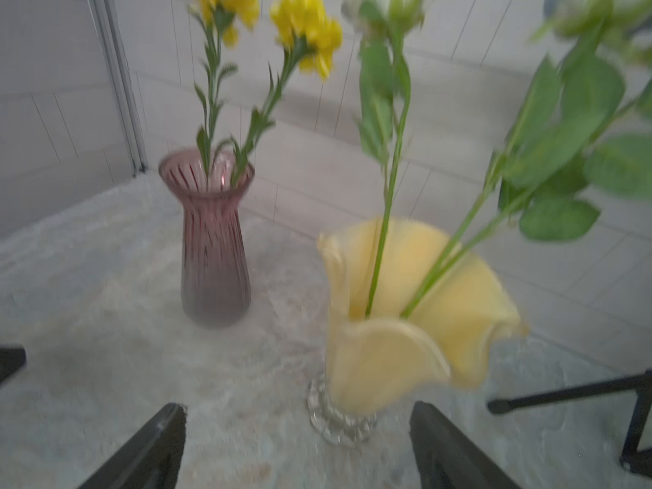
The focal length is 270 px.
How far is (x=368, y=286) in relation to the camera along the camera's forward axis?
0.906 ft

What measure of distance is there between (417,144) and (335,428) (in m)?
0.403

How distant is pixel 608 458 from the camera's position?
38.9cm

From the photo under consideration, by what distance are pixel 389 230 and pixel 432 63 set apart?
0.901ft

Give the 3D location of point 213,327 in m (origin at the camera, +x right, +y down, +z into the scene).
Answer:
(-0.173, 0.119, 0.402)

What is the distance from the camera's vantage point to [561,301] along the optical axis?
19.66 inches

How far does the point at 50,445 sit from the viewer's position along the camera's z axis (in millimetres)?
258

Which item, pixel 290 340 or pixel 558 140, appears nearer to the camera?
pixel 558 140

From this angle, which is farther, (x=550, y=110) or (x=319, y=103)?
(x=319, y=103)

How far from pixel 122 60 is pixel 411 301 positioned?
0.743 meters

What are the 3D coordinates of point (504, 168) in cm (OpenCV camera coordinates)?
(13.5, -5.4, 22.7)

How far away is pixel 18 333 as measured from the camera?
33.0cm

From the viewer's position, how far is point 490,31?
36.8 centimetres

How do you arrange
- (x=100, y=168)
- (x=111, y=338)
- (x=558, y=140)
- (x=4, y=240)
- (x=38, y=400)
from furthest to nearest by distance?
(x=100, y=168) > (x=4, y=240) > (x=111, y=338) > (x=38, y=400) > (x=558, y=140)

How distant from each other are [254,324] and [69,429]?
0.239m

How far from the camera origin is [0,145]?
451 millimetres

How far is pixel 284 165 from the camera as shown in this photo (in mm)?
565
